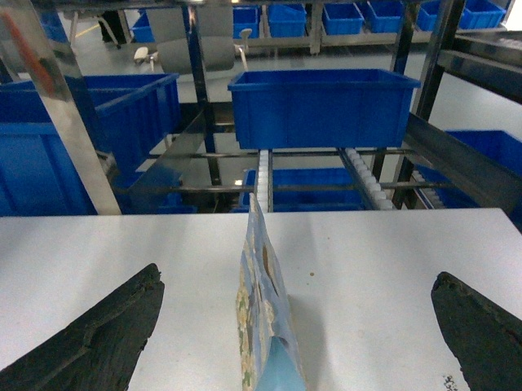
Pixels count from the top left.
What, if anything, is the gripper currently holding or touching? Nothing at all
In the robot's wrist image, does the tool tip move up or down to aim at the point at (x=262, y=309)? Answer in a sentence. For the jaws to point directly at the point at (x=262, y=309), the camera frame direction is down.
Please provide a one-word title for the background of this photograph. Shelving
Which direction, left or right, aligns the end effector with the point at (x=262, y=309)? Answer in a sentence. To grasp the point at (x=262, y=309), the jaws have to slide left.
How far to go forward till I'm level with the point at (x=262, y=309)? Answer in a sentence. Along where the gripper points, the separation between its tips and the point at (x=262, y=309) is 7.5 centimetres.
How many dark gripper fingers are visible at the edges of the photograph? Two dark gripper fingers are visible.
